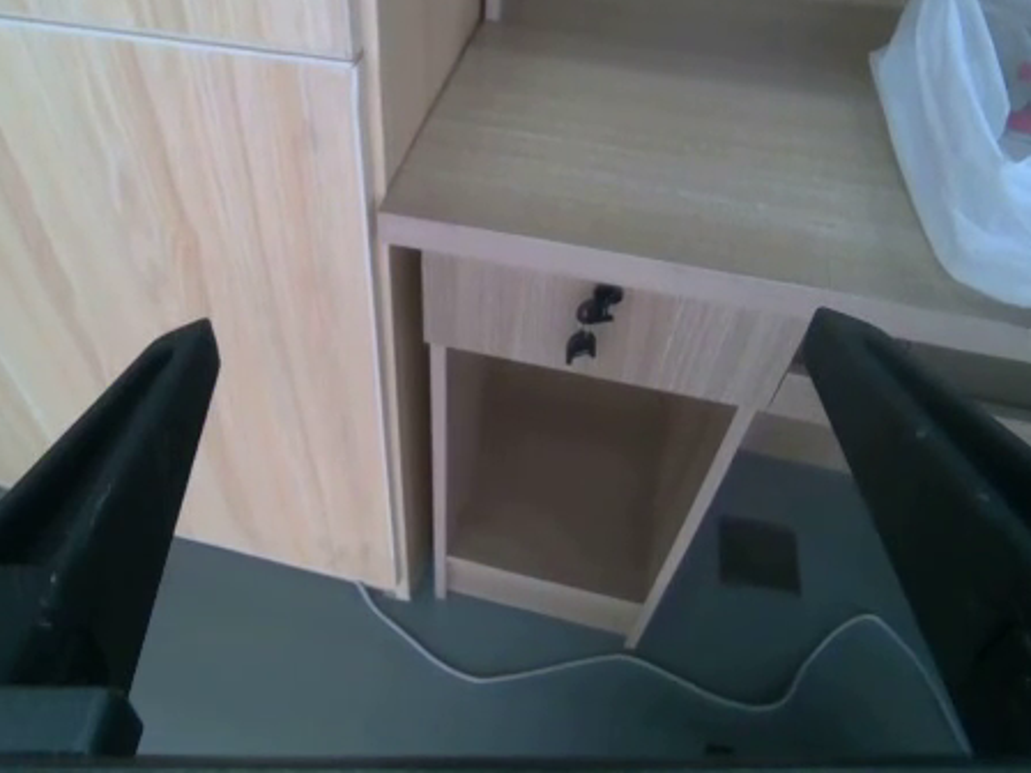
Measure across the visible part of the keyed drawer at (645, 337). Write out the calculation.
Real size ≈ 26.7 cm
Edge pixels: (423, 293), (784, 365)
Size in pixels = sqrt((784 - 423)^2 + (365 - 293)^2) = 368 px
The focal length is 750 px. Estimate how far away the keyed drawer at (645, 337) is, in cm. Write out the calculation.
Distance from the camera = focal length * real size / size in pixels = 750 * 26.7 / 368 = 54.4 cm
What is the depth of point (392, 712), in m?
0.912
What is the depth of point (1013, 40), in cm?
59.0
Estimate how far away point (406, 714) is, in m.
0.910
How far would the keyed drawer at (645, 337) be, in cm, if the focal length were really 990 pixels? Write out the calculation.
Distance from the camera = focal length * real size / size in pixels = 990 * 26.7 / 368 = 71.8 cm
